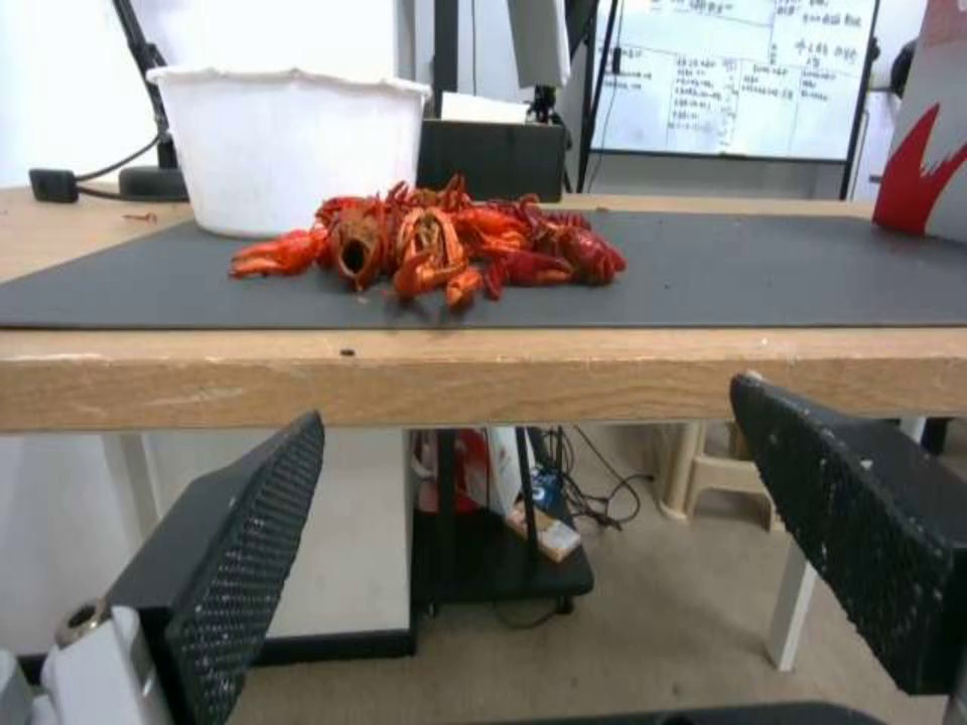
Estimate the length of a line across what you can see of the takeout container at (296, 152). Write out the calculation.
Physical span ≈ 18.6 cm
Edge pixels: (177, 151), (417, 155)
Span in pixels = √((417 − 177)² + (155 − 151)²) = 240 px
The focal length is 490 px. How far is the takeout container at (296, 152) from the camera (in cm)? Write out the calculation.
Depth = focal length × physical span ÷ span in pixels = 490 × 18.6 ÷ 240 = 38.0 cm
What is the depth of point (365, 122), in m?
0.363
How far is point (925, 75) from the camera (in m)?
0.503
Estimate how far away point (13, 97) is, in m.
0.709
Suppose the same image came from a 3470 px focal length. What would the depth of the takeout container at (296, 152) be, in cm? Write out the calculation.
Depth = focal length × physical span ÷ span in pixels = 3470 × 18.6 ÷ 240 = 268.9 cm
